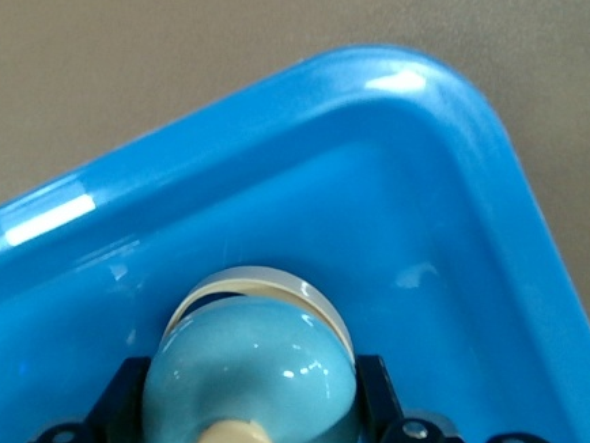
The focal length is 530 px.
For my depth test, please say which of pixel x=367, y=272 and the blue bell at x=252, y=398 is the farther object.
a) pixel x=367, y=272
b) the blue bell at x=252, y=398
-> a
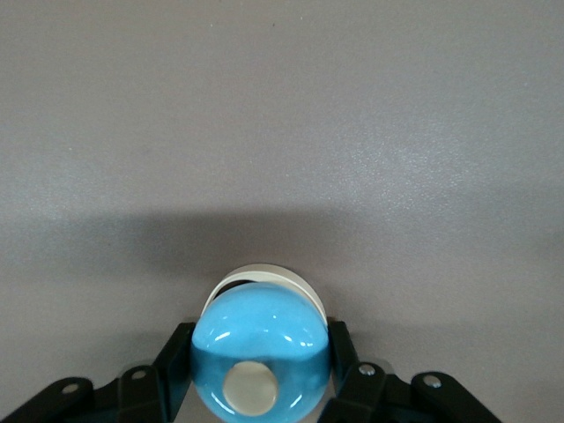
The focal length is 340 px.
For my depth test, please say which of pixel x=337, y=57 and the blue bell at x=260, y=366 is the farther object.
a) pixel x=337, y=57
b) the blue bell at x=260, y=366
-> a
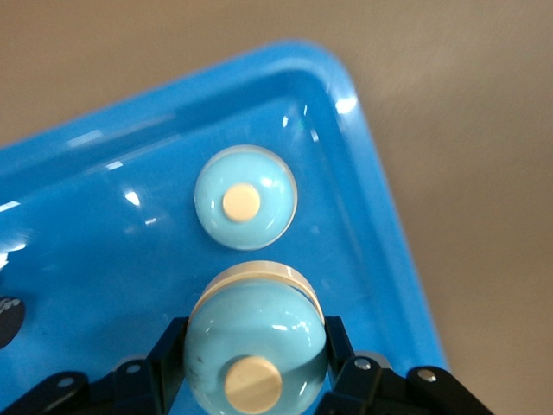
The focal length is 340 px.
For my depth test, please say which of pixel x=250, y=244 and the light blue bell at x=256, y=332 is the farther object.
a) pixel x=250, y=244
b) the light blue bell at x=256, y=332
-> a
